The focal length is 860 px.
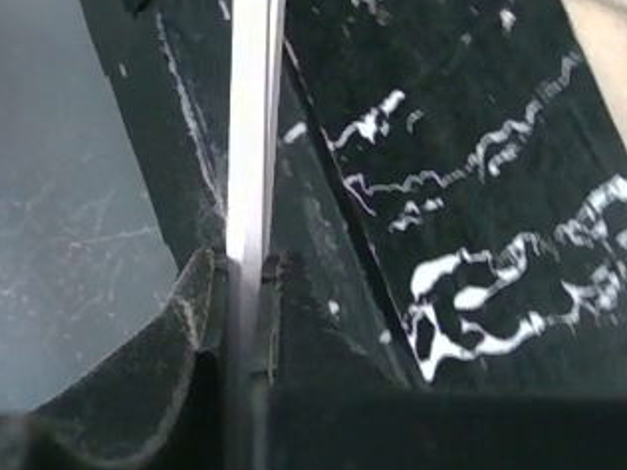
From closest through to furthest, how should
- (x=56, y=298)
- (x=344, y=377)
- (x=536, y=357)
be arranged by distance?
1. (x=344, y=377)
2. (x=536, y=357)
3. (x=56, y=298)

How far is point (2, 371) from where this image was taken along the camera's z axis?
61.0 cm

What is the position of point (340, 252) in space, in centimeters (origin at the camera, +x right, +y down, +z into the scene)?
(1.1, 0.7, 36.0)

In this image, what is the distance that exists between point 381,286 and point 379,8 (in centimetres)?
10.9

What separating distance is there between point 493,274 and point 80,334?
301 mm

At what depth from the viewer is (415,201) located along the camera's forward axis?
327mm

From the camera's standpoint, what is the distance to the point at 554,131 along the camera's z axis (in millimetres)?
283

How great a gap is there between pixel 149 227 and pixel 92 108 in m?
0.087

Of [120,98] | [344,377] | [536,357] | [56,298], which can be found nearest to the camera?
[344,377]

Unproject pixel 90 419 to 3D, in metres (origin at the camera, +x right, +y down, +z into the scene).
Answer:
(-0.020, 0.016, 0.076)

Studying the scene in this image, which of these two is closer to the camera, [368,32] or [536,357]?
[536,357]

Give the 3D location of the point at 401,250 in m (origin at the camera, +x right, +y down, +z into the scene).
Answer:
(0.034, 0.006, 0.335)

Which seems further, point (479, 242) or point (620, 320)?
point (479, 242)

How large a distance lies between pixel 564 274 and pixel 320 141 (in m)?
0.123

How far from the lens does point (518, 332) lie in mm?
301

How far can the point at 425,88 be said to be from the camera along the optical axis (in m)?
0.319

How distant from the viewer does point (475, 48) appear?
0.301 m

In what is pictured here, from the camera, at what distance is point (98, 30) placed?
18.84 inches

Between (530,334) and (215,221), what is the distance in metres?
0.174

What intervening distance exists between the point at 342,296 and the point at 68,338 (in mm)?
240

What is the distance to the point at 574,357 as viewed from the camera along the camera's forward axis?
0.938 ft

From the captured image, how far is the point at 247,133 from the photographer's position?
130 millimetres

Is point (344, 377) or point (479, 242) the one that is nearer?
point (344, 377)
